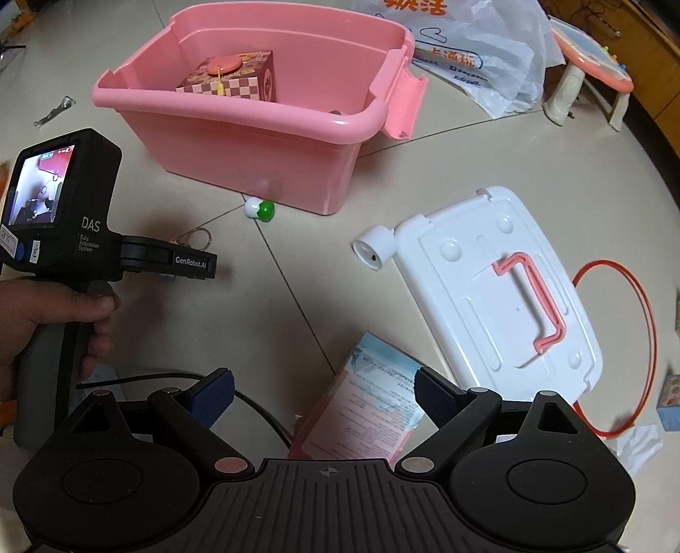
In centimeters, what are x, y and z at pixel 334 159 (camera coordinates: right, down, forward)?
(0.7, -10.4, 22.4)

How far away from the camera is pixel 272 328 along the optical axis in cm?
29.8

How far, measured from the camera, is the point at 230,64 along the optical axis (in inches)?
9.35

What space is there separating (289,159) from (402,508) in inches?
9.70

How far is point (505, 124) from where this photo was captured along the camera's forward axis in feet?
1.291

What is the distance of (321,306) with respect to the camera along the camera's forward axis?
1.000 feet

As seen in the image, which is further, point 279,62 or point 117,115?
point 117,115

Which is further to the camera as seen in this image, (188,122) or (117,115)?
(117,115)

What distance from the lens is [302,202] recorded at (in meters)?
0.309

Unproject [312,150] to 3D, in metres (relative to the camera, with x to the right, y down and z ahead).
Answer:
(-0.010, -0.108, 0.216)

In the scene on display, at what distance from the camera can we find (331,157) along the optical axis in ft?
0.720

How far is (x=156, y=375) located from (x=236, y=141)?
23.2 centimetres

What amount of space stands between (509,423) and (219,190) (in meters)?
0.350

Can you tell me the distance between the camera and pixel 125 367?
0.916 ft

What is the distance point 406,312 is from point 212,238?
216 mm

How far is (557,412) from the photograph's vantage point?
0.224 ft

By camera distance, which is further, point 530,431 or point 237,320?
point 237,320

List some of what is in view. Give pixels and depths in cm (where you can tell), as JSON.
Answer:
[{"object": "pink-and-blue printed packet", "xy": [370, 409], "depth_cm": 21.3}, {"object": "checkered box", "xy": [238, 79], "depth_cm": 23.5}, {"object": "white lid", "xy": [468, 323], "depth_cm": 28.6}, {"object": "plastic bag", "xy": [480, 51], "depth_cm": 33.8}, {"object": "white cylinder", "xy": [376, 251], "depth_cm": 28.6}, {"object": "thin red ring", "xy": [650, 323]}]
